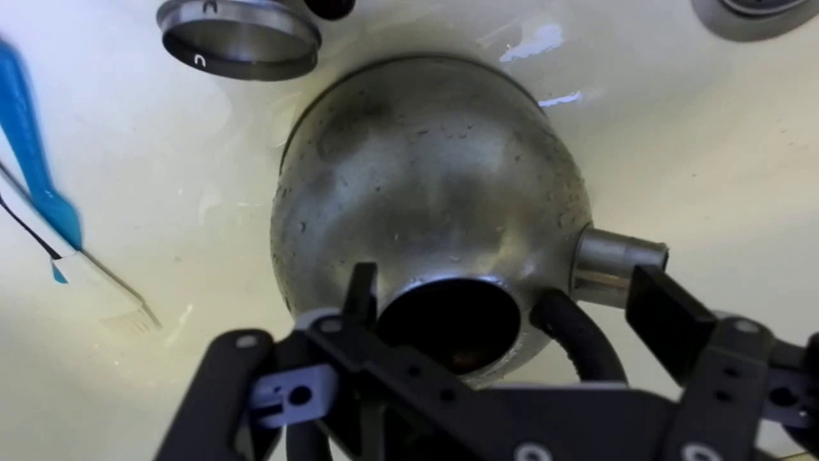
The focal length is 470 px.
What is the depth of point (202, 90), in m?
0.272
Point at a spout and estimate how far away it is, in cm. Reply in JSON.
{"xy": [614, 266], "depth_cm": 21.7}
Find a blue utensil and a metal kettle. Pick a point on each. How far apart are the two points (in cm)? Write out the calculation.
Blue utensil: at (29, 141), depth ≈ 27.8 cm
Metal kettle: at (428, 186), depth ≈ 19.9 cm
Gap in the image plane ≈ 23.6 cm
Depth gap = 27.8 − 19.9 = 7.9 cm
Straight-line distance = √(gap in the image plane² + depth gap²) = √(23.6² + 7.9²) = 24.9 cm
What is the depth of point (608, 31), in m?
0.275
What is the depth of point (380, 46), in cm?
26.7
